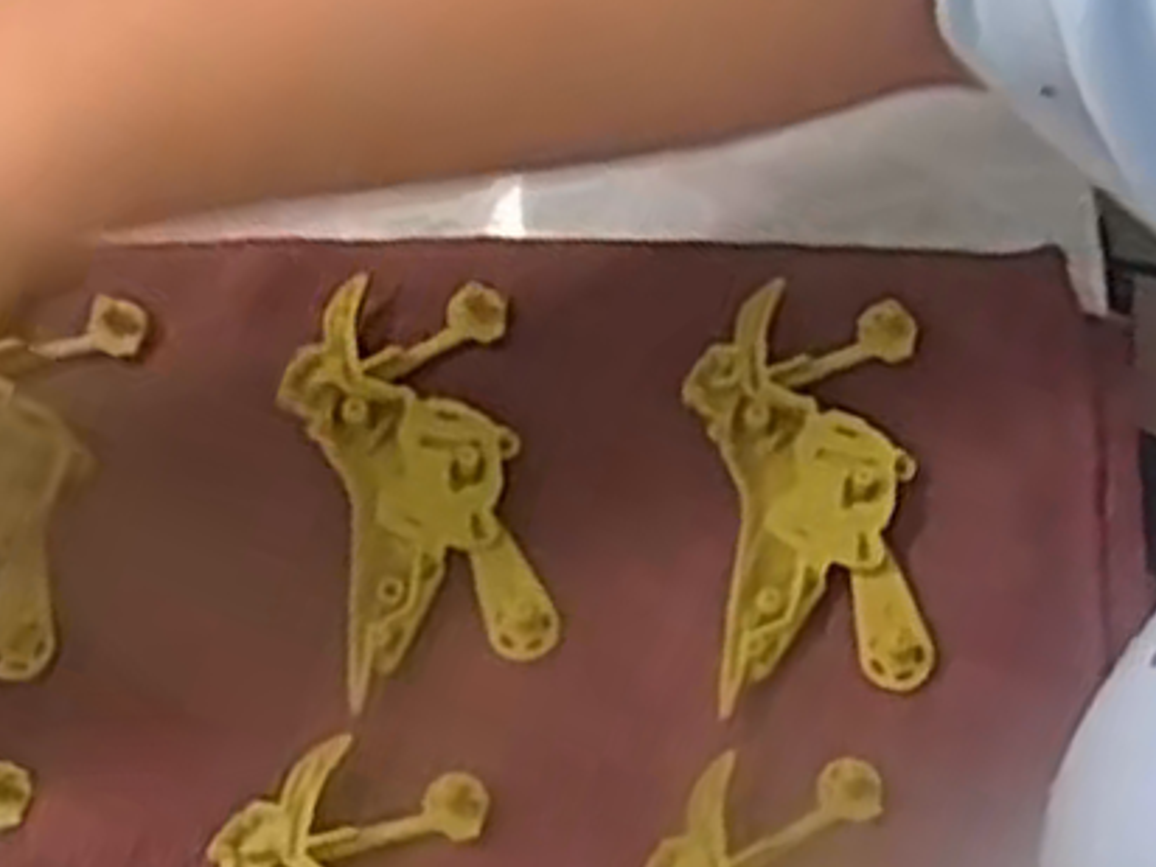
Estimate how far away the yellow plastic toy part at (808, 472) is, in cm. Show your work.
Edges: (874, 301), (918, 690)
Physical size ≈ 9.1 cm
Apparent size = √((918 - 874)² + (690 - 301)²) = 391 px
Focal length ≈ 1890 px
Distance = focal length · physical size / apparent size = 1890 · 9.1 / 391 = 44.0 cm
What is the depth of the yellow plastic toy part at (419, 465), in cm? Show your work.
Edges: (336, 290), (397, 670)
Physical size ≈ 9.0 cm
Apparent size = √((397 - 336)² + (670 - 290)²) = 385 px
Distance = focal length · physical size / apparent size = 1890 · 9.0 / 385 = 44.2 cm
